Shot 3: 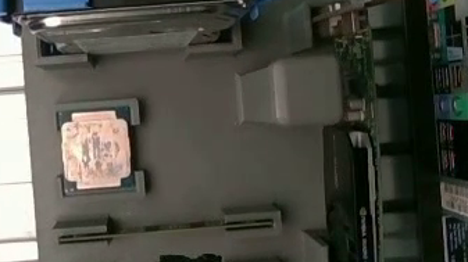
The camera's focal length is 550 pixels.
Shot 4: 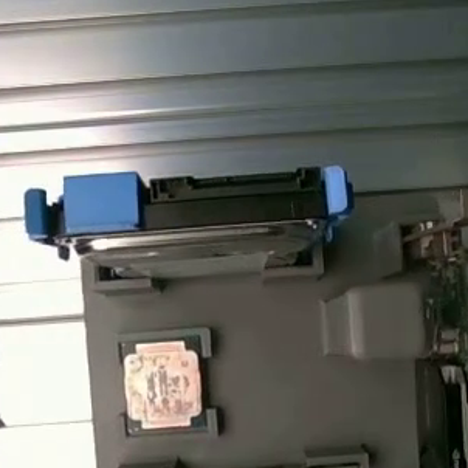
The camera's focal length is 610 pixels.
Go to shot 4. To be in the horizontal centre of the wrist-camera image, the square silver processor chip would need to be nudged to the right.
